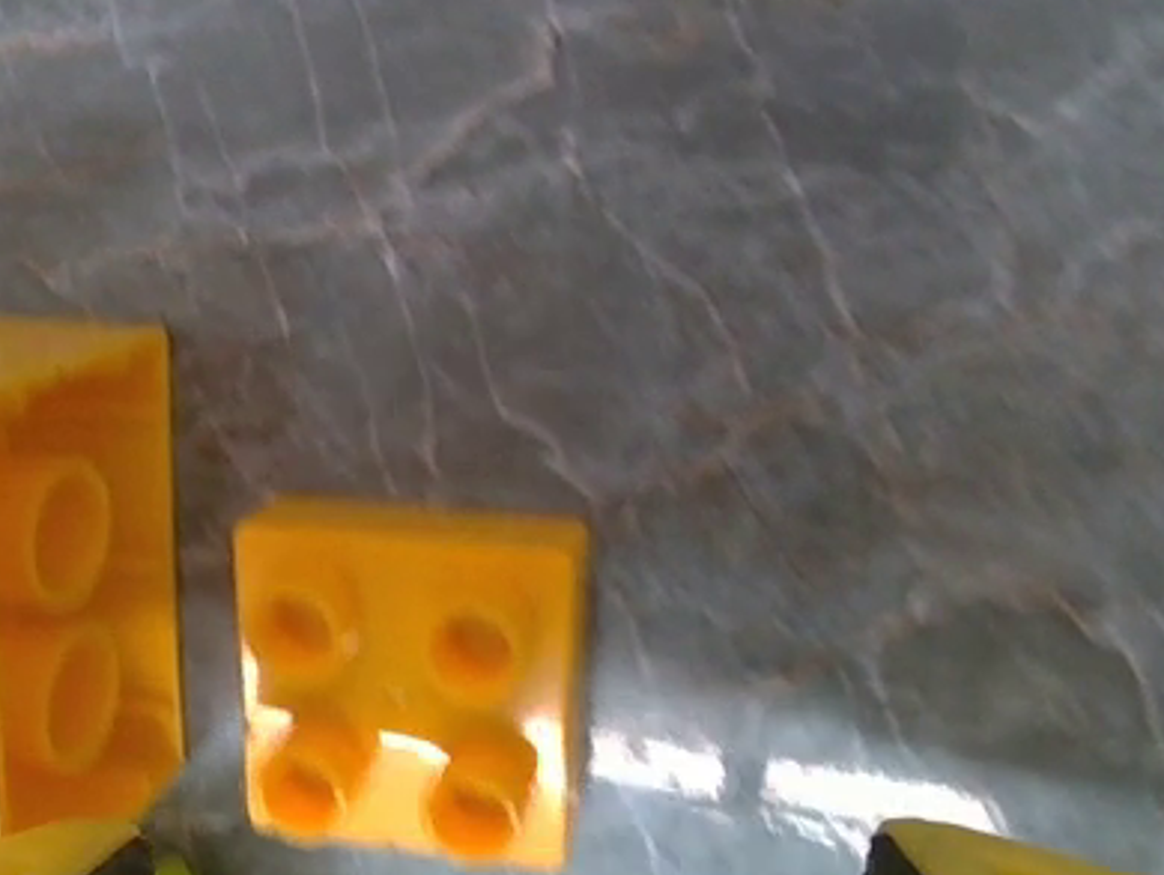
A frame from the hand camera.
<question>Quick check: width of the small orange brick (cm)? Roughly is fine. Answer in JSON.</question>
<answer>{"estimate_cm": 3}</answer>
